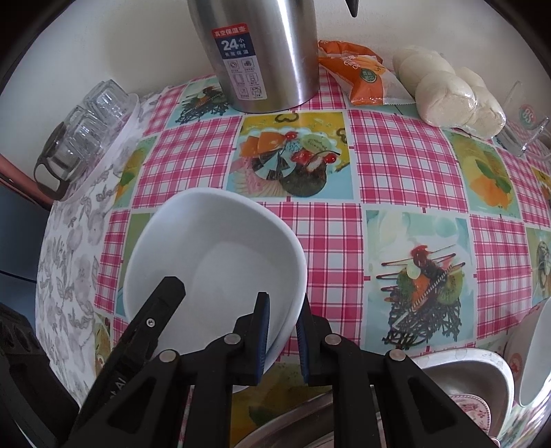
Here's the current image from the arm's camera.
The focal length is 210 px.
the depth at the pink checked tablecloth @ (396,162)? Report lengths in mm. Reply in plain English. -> The depth of the pink checked tablecloth @ (396,162) is 171 mm.
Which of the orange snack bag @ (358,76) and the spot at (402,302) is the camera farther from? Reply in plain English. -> Measured from the camera, the farther of the orange snack bag @ (358,76) and the spot at (402,302) is the orange snack bag @ (358,76).
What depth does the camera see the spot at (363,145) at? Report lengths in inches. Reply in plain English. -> Relative to the camera, the spot at (363,145) sits at a depth of 7.1 in.
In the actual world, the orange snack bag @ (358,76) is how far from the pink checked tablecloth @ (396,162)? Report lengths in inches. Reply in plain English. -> The 3D distance between the orange snack bag @ (358,76) and the pink checked tablecloth @ (396,162) comes to 4.3 in.
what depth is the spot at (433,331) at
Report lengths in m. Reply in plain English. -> The spot at (433,331) has a depth from the camera of 0.129 m.
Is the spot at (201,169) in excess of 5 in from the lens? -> yes
